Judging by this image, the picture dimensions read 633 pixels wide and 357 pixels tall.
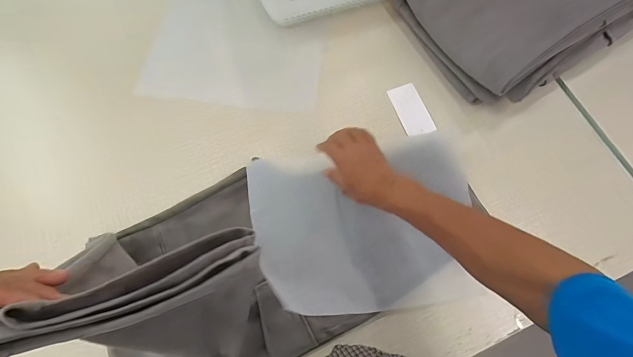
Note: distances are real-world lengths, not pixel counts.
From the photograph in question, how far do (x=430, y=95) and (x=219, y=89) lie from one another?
40.3 cm

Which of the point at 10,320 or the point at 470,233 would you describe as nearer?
the point at 10,320

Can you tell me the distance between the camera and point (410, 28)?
2.185ft

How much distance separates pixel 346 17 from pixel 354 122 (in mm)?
227

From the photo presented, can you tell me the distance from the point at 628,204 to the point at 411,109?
1.321 ft

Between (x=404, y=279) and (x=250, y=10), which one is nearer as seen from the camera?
(x=404, y=279)

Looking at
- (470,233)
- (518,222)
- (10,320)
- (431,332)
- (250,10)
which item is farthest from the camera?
(250,10)

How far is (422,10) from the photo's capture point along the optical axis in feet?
2.075

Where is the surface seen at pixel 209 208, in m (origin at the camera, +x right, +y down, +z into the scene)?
(-0.183, 0.052, 0.578)

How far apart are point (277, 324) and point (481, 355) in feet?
2.105

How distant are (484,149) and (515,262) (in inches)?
12.62

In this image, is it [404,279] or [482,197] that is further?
[482,197]

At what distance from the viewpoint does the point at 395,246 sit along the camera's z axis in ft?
1.772

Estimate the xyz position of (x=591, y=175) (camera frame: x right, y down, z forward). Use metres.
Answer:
(0.512, -0.006, 0.626)

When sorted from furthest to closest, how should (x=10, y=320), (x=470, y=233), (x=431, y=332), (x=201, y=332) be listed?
1. (x=431, y=332)
2. (x=201, y=332)
3. (x=470, y=233)
4. (x=10, y=320)

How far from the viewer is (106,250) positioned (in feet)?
1.514

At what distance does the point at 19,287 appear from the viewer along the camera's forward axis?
288 mm

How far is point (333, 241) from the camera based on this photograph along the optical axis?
20.79 inches

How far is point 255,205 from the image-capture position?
19.62 inches

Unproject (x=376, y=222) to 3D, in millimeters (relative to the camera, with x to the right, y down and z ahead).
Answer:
(98, 71, 546)

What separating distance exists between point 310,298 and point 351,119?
345mm

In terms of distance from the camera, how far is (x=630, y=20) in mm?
587

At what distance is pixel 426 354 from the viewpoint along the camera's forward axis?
19.92 inches
